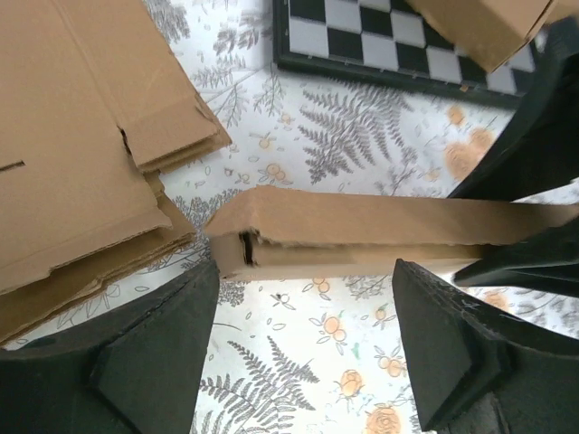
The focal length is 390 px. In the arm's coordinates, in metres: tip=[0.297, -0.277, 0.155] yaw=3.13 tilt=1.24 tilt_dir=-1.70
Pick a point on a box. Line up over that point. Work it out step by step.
Box: at (286, 234)
Going straight down, the gripper lands at: (245, 313)
Error right in the image ≈ -0.008 m, ignoring height (the point only appears right of the landing spot because of the viewpoint)
Error up in the image ≈ 0.014 m
Image right, in the arm's axes = (cos(yaw), sin(yaw)) = (cos(3.13), sin(3.13)) = (-1.000, 0.012)
Image up, in the arm's axes = (-sin(yaw), cos(yaw)) = (-0.012, -1.000)
Move = error right × image right + error up × image up = -0.008 × (-1.000, 0.012) + 0.014 × (-0.012, -1.000) = (0.008, -0.014) m
Goal = tip + move = (0.297, -0.277) + (0.008, -0.014) = (0.305, -0.291) m
Length of the move = √(0.008² + (-0.014)²) = 0.016 m
Lined up before the move (within 0.02 m)? 0.016 < 0.02, so yes
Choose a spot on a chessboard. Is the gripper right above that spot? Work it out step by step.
Chessboard: at (353, 40)
Going straight down, the gripper lands at: (245, 313)
Error right in the image ≈ 0.082 m
Error up in the image ≈ 0.250 m
Image right, in the arm's axes = (cos(yaw), sin(yaw)) = (cos(3.13), sin(3.13)) = (-1.000, 0.012)
Image up, in the arm's axes = (-sin(yaw), cos(yaw)) = (-0.012, -1.000)
Move = error right × image right + error up × image up = 0.082 × (-1.000, 0.012) + 0.250 × (-0.012, -1.000) = (-0.085, -0.249) m
Goal = tip + move = (0.297, -0.277) + (-0.085, -0.249) = (0.212, -0.526) m
Length of the move = √((-0.085)² + (-0.249)²) = 0.263 m
Lined up (within 0.02 m)? 0.263 ≥ 0.02, so no
